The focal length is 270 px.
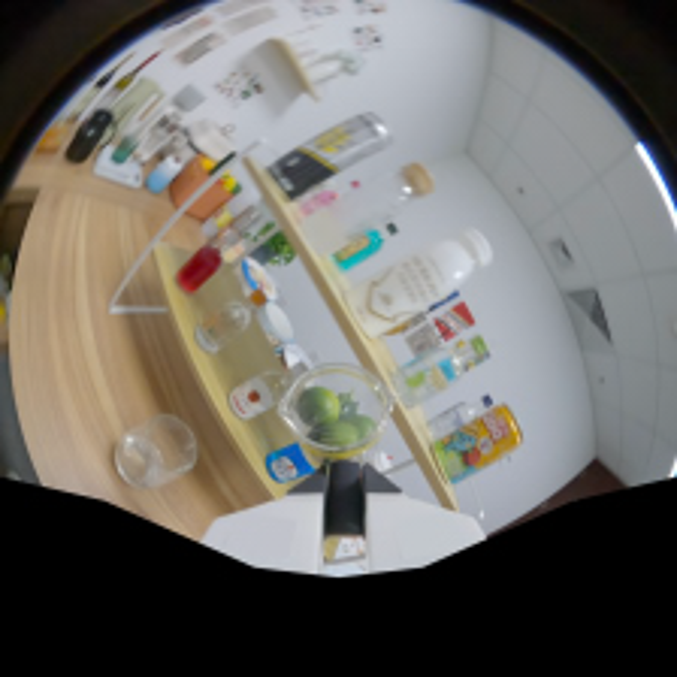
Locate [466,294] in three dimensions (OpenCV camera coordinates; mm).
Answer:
(997, -356, 1867)

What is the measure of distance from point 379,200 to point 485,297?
6.442ft

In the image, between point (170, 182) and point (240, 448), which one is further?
point (170, 182)

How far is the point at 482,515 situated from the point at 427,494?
2.303 meters

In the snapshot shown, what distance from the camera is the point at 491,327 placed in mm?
1839

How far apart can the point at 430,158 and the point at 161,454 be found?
2410mm

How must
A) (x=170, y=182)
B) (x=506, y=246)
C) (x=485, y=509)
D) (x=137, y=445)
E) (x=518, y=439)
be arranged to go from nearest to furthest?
(x=137, y=445)
(x=518, y=439)
(x=170, y=182)
(x=506, y=246)
(x=485, y=509)

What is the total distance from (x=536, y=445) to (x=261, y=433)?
2.577 m

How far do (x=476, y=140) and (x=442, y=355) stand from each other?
2324mm

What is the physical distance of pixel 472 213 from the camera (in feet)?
5.895

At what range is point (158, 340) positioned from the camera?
398mm

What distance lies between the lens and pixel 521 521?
176.8cm

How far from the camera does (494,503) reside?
1.879 m

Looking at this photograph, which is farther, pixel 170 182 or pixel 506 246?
pixel 506 246

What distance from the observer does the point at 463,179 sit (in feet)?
5.844

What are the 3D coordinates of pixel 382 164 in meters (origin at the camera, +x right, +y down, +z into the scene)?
(0.314, -1.266, 1.576)

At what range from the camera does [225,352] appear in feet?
1.053

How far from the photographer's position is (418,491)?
204.6 centimetres

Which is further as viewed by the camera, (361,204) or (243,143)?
(243,143)

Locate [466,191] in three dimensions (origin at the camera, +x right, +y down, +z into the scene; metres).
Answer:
(1.090, -1.265, 1.788)

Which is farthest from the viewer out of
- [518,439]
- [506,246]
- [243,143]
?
[506,246]

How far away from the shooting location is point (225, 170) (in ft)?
0.772

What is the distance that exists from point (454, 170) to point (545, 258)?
1.098 metres
